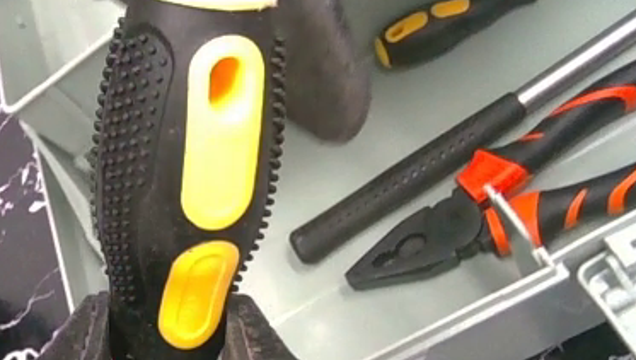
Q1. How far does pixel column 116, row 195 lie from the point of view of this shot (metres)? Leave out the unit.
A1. 0.111

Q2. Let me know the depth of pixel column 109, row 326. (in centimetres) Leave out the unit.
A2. 12.2

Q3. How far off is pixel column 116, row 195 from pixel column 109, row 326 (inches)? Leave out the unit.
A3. 1.0

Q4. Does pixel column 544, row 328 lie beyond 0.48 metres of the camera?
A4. No.

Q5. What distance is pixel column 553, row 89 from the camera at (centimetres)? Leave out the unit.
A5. 37.0

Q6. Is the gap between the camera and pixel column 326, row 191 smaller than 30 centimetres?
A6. No.

